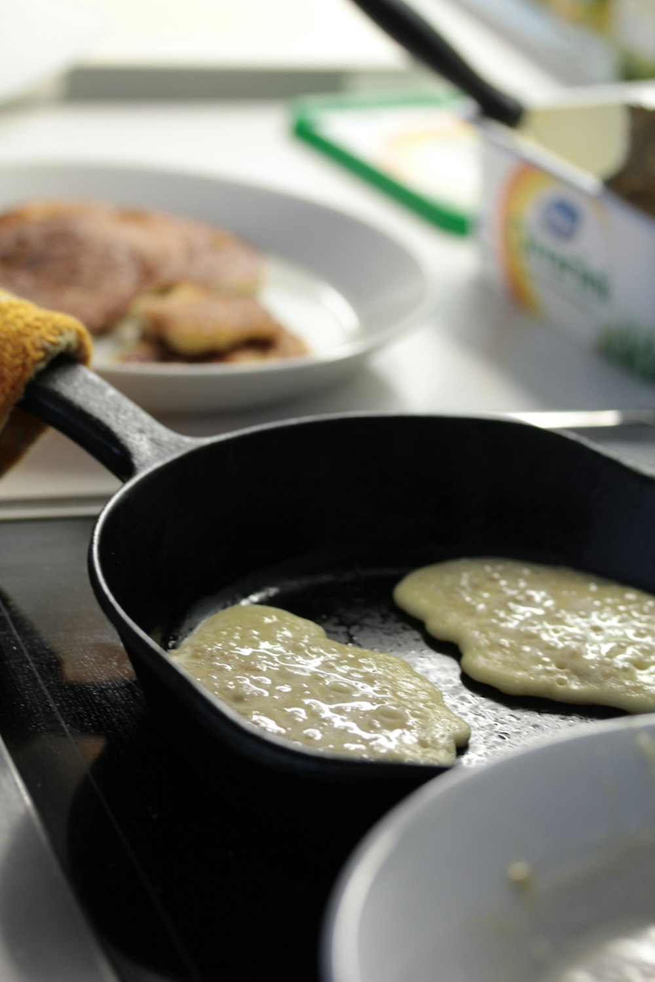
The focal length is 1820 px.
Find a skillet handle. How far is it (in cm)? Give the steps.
Position in the image: (100, 418)
Edges: (33, 379), (169, 457)
Size in the image = √((169 - 33)² + (457 - 379)²) = 157 px
Actual size ≈ 6.5 cm
Depth = focal length · actual size / size in the image = 1820 · 6.5 / 157 = 75.4 cm
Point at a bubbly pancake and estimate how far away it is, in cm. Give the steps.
Position in the image: (319, 687)
Edges: (190, 636), (464, 742)
Size in the image = √((464 - 190)² + (742 - 636)²) = 294 px
Actual size ≈ 11.4 cm
Depth = focal length · actual size / size in the image = 1820 · 11.4 / 294 = 70.6 cm
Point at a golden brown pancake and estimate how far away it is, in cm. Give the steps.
Position in the image: (210, 328)
Edges: (133, 314), (304, 344)
Size in the image = √((304 - 133)² + (344 - 314)²) = 174 px
Actual size ≈ 9.6 cm
Depth = focal length · actual size / size in the image = 1820 · 9.6 / 174 = 100.4 cm
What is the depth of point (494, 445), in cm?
82.7
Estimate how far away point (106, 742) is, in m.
0.694
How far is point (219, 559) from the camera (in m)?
0.798
